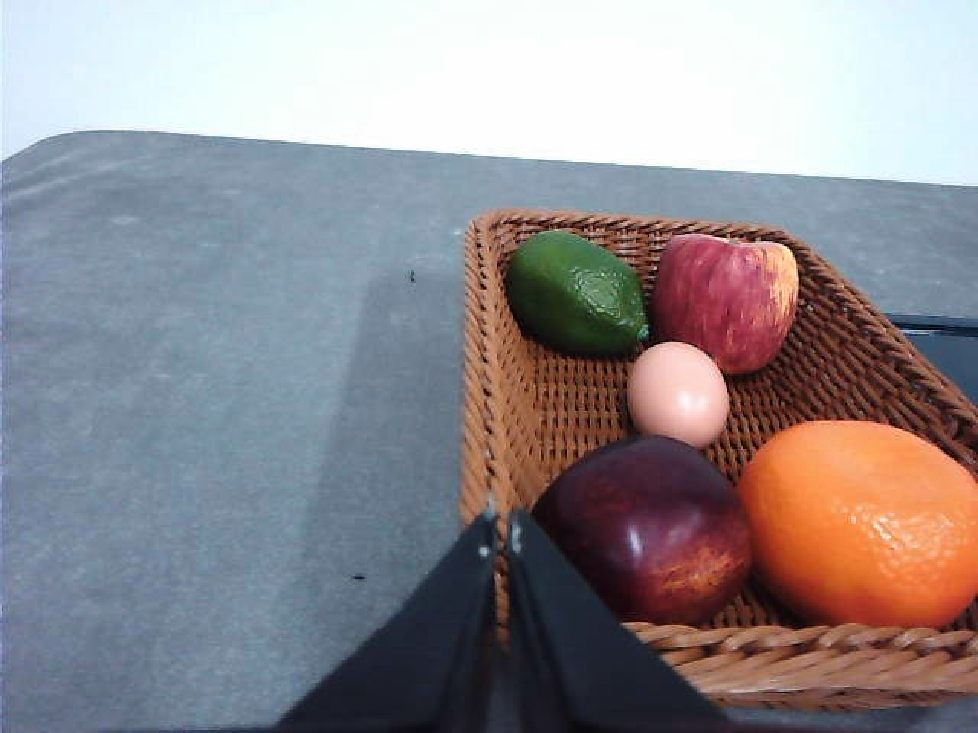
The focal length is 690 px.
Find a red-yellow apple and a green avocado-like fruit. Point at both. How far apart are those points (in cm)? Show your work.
Red-yellow apple: at (729, 300), depth ≈ 32.9 cm
Green avocado-like fruit: at (576, 292), depth ≈ 34.6 cm
Offset in the image plane ≈ 7.1 cm
Depth offset = 34.6 - 32.9 = 1.7 cm
Distance = √(offset in the image plane² + depth offset²) = √(7.1² + 1.7²) = 7.3 cm
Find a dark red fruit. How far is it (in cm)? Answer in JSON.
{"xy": [650, 524], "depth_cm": 19.8}
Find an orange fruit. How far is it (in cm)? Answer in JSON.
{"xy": [864, 524], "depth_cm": 20.5}
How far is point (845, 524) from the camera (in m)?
0.207
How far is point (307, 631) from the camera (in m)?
0.237
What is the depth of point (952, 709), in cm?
22.8
